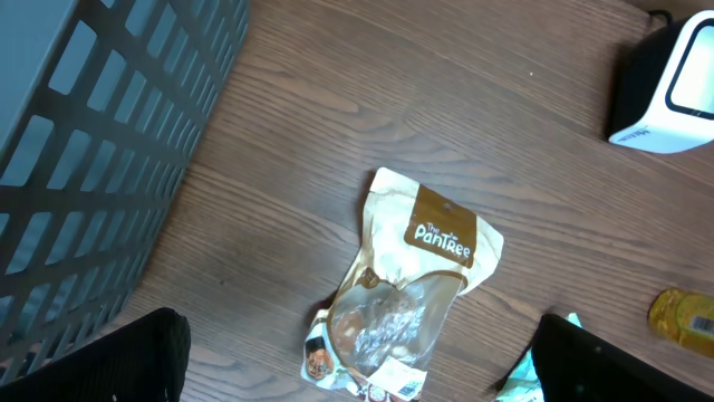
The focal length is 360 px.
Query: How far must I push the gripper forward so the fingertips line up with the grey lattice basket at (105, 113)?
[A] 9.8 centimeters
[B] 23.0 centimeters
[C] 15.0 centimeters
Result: A
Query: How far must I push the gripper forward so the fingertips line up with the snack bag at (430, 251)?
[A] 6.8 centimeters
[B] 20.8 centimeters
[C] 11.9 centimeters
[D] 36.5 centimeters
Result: B
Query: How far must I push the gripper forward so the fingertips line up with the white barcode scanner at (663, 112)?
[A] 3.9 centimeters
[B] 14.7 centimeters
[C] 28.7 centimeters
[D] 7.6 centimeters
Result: C
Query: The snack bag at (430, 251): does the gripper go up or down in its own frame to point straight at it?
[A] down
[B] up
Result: A
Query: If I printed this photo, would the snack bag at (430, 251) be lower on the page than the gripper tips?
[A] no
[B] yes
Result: A
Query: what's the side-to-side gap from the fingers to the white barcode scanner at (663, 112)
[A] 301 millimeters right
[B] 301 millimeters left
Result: A
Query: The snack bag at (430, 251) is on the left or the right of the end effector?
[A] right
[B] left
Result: A
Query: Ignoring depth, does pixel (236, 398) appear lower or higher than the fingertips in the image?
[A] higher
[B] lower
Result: B
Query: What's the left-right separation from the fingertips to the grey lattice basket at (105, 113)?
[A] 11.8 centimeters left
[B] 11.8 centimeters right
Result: A
